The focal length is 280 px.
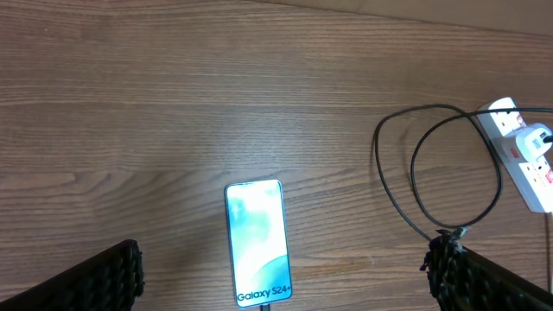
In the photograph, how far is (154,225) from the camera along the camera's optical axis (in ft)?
1.150

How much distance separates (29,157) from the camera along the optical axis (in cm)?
32.9

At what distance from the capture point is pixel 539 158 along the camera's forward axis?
18.62 inches

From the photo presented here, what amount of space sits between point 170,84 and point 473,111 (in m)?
0.496

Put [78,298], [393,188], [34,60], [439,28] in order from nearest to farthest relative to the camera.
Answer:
[78,298] < [34,60] < [393,188] < [439,28]

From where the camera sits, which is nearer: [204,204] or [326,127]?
[204,204]

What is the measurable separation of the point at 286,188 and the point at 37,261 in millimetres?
306

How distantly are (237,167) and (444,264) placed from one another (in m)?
0.315

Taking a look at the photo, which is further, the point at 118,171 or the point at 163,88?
the point at 163,88

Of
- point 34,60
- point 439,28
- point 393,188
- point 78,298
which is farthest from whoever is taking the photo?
point 439,28

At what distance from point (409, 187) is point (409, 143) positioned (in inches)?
2.78

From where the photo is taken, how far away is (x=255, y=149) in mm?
392

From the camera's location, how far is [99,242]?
0.335 meters

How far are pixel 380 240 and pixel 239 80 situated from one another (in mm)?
312

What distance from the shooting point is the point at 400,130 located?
449 millimetres

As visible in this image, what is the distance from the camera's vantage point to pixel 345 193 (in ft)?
1.357

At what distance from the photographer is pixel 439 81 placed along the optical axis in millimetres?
478

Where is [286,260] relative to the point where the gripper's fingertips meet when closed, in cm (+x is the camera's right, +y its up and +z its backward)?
(1.3, -10.5, -27.8)

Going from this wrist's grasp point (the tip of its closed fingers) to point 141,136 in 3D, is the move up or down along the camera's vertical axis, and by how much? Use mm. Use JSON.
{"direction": "up", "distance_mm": 58}

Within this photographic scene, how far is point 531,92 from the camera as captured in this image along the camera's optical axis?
1.720 feet

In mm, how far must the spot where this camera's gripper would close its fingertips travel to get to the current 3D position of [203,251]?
295

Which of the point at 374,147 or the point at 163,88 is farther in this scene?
the point at 374,147

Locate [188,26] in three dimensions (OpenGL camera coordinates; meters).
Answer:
(-0.124, 0.182, -0.392)

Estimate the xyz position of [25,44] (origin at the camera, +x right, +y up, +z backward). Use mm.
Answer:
(-310, 138, -343)

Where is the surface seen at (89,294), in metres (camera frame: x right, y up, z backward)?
(-0.045, -0.033, -0.066)

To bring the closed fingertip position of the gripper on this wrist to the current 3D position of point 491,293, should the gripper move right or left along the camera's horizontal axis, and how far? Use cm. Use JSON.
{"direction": "right", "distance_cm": 5.4}
